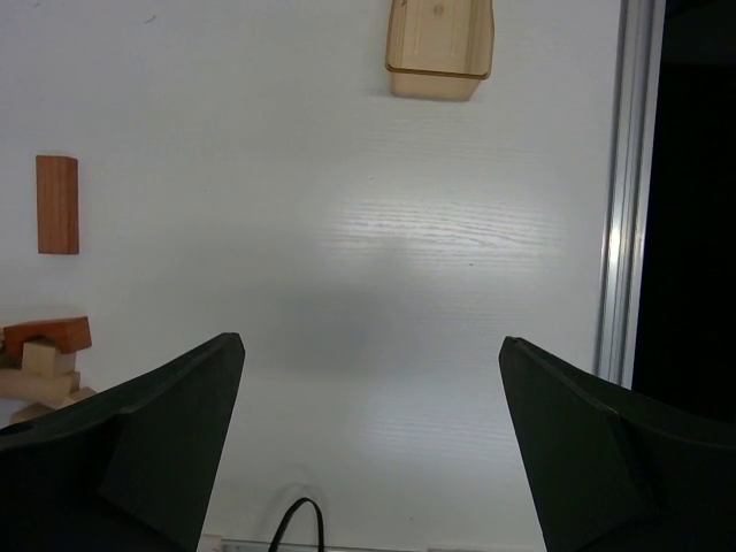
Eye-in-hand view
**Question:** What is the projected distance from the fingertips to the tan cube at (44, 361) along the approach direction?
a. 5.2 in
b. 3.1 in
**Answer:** a

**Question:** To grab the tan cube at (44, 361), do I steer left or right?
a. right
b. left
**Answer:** b

